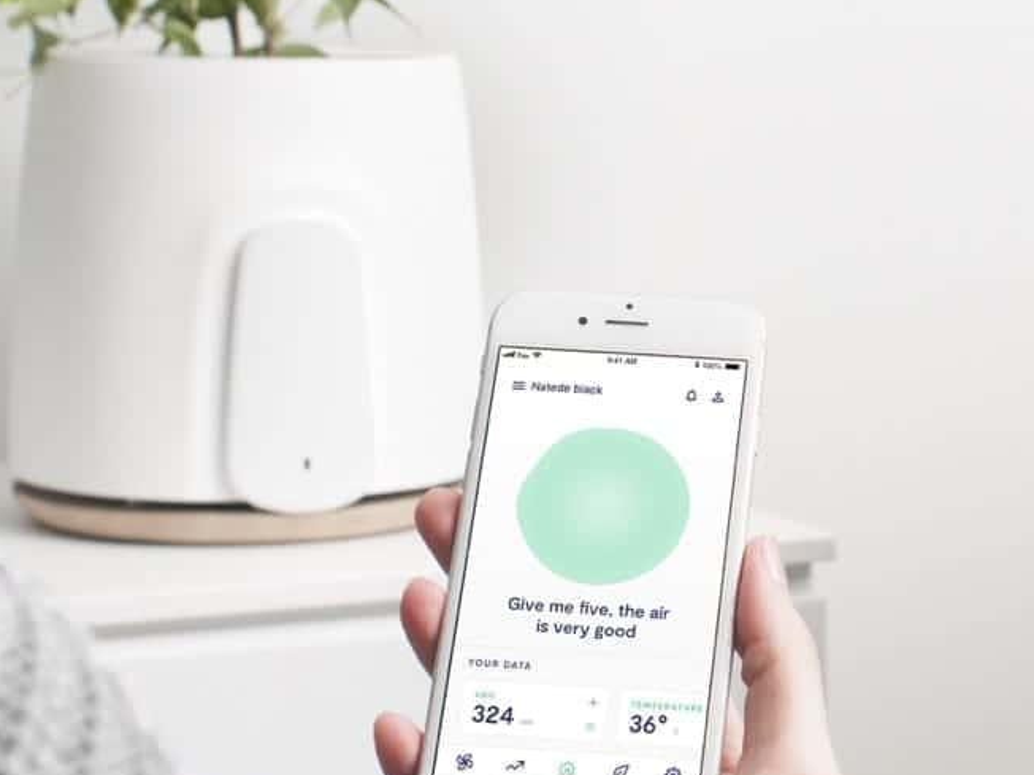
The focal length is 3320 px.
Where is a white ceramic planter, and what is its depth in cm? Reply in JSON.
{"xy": [243, 281], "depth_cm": 166.5}
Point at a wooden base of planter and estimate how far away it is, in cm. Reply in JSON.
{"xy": [213, 520], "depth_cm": 168.4}
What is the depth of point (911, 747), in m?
2.217
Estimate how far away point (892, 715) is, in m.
2.211
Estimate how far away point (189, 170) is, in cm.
166.5
